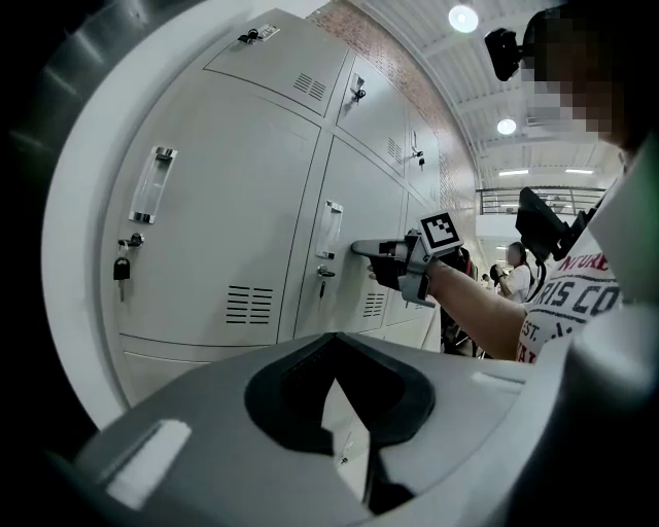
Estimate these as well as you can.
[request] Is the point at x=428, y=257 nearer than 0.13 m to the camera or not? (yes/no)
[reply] No
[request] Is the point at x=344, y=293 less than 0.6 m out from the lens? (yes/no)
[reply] Yes
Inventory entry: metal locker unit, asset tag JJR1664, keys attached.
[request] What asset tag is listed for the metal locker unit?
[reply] The asset tag listed for the metal locker unit is JJR1664.
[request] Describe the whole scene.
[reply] A fisheye view shows a bank of light grey metal doors with handles, vents and keys hanging from the locks. On the right, a person with a blurred face and a printed white shirt reaches toward the doors with a gripper device on the hand. Behind them are a high white ceiling with bright lights, a railing and other people.
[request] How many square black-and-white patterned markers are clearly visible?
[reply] One
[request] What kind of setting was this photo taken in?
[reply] A large indoor room
